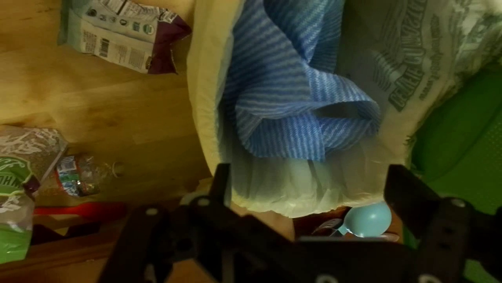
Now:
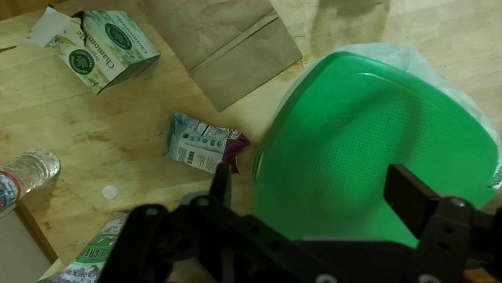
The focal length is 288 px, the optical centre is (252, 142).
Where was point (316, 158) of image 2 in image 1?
moved
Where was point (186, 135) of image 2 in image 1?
[92, 12]
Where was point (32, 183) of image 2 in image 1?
out of view
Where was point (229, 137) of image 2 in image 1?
[160, 20]
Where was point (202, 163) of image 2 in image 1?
[123, 57]
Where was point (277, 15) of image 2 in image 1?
out of view
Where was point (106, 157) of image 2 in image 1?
out of view
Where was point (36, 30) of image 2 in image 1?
out of view
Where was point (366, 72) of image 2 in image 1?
out of view
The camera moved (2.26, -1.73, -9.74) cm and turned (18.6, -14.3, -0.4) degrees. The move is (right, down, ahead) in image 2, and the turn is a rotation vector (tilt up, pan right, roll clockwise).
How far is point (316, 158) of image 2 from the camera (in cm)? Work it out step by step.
Same point in image 1: it moved, so can't triangulate
Estimated depth ≈ 27.4 cm
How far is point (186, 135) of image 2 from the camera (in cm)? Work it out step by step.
Same point in image 1: (92, 12)
Lens distortion: small
With the camera's turn undone = (92, 12) rotated by (-18.6, 14.3, 0.4) degrees = (186, 120)
Shift in y = 120 − 135 = -15 px
Pixels from centre = 120 − 142 = -22 px
Depth = (focal length × move down − pixels from centre × move ahead) ÷ shift = (288 × (-1.73) − (-22) × (-9.74)) ÷ (-15) = (-498.24 − 214.28) ÷ (-15) = -712.52 ÷ (-15) = 47.5 cm
